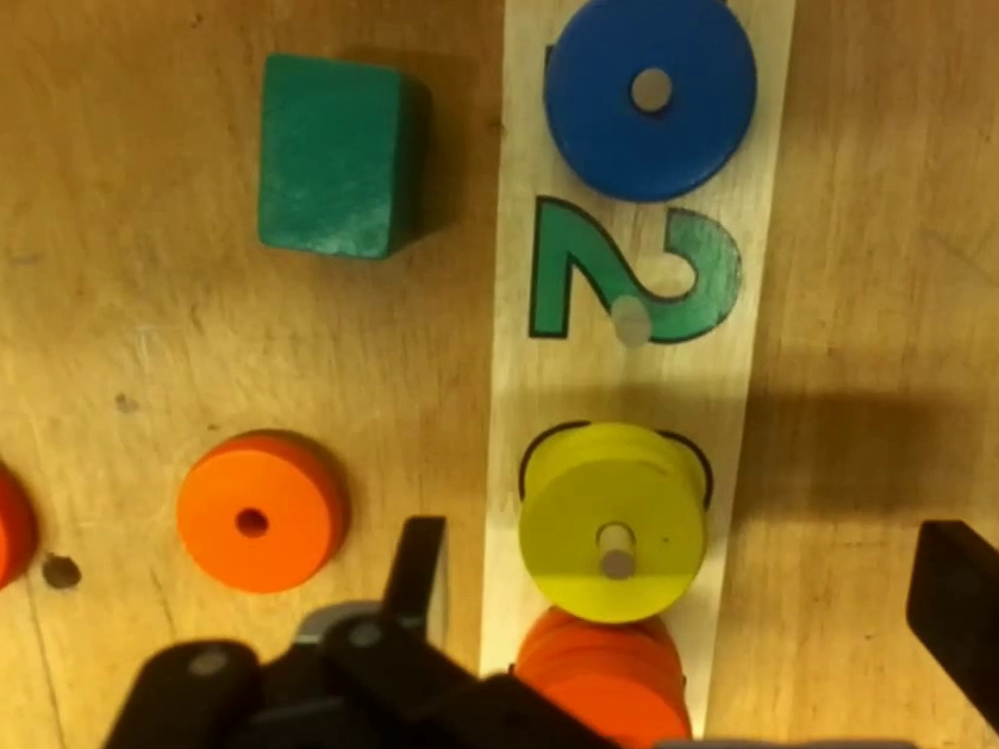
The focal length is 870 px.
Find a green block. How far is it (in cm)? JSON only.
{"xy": [326, 161], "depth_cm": 14.8}
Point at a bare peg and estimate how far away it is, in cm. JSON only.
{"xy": [631, 322], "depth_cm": 18.5}
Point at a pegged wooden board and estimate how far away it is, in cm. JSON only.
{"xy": [612, 387], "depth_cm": 19.1}
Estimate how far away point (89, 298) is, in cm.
19.2
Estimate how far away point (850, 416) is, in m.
0.19
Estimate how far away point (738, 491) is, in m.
0.20
